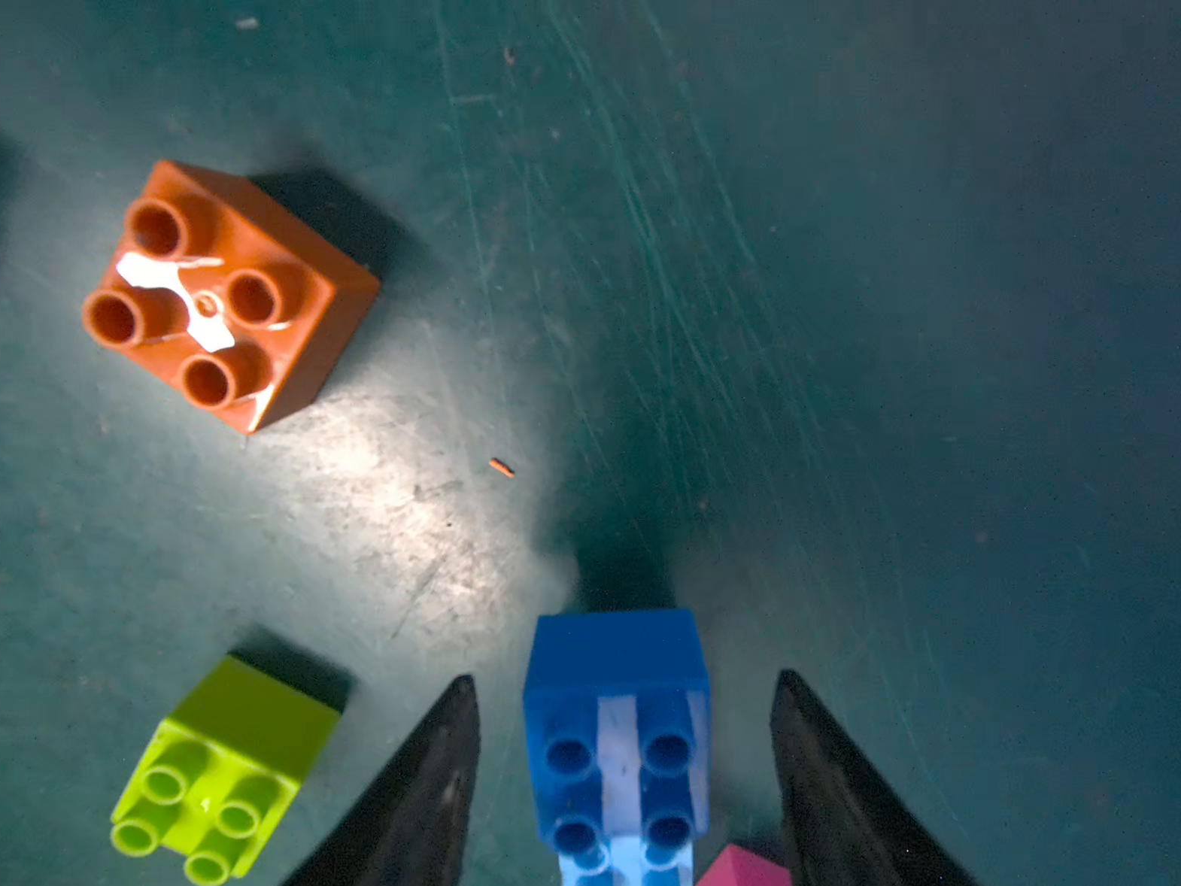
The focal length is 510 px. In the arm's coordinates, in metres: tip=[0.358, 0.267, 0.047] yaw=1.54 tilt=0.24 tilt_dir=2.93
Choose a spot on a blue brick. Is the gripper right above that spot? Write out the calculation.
Blue brick: at (610, 751)
Spot straight below the gripper: (636, 732)
Offset right in the image: about -0.005 m
Offset up in the image: about 0.002 m
Image right, in the arm's axes = (cos(yaw), sin(yaw)) = (cos(1.54), sin(1.54)) = (0.031, 1.000)
Image up, in the arm's axes = (-sin(yaw), cos(yaw)) = (-1.000, 0.031)
Move = offset right * image right + offset up * image up = -0.005 * (0.031, 1.000) + 0.002 * (-1.000, 0.031) = (-0.002, -0.005) m
New position = tip + move = (0.358, 0.267) + (-0.002, -0.005) = (0.356, 0.262) m
Length of the move = sqrt((-0.002)^2 + (-0.005)^2) = 0.005 m
Lined up (within 0.02 m)? 0.005 < 0.02, so yes
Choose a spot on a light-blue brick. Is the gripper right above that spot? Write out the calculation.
Light-blue brick: at (628, 867)
Spot straight below the gripper: (636, 732)
Offset right in the image: about -0.001 m
Offset up in the image: about -0.024 m
Image right, in the arm's axes = (cos(yaw), sin(yaw)) = (cos(1.54), sin(1.54)) = (0.031, 1.000)
Image up, in the arm's axes = (-sin(yaw), cos(yaw)) = (-1.000, 0.031)
Move = offset right * image right + offset up * image up = -0.001 * (0.031, 1.000) + (-0.024) * (-1.000, 0.031) = (0.024, -0.002) m
New position = tip + move = (0.358, 0.267) + (0.024, -0.002) = (0.382, 0.265) m
Length of the move = sqrt(0.024^2 + (-0.002)^2) = 0.024 m
Lined up (within 0.02 m)? 0.024 >= 0.02, so no
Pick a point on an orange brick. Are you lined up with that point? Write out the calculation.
Orange brick: at (221, 298)
Spot straight below the gripper: (636, 732)
Offset right in the image: about -0.072 m
Offset up in the image: about 0.073 m
Image right, in the arm's axes = (cos(yaw), sin(yaw)) = (cos(1.54), sin(1.54)) = (0.031, 1.000)
Image up, in the arm's axes = (-sin(yaw), cos(yaw)) = (-1.000, 0.031)
Move = offset right * image right + offset up * image up = -0.072 * (0.031, 1.000) + 0.073 * (-1.000, 0.031) = (-0.075, -0.070) m
New position = tip + move = (0.358, 0.267) + (-0.075, -0.070) = (0.283, 0.197) m
Length of the move = sqrt((-0.075)^2 + (-0.070)^2) = 0.103 m
Lined up (within 0.02 m)? 0.103 >= 0.02, so no
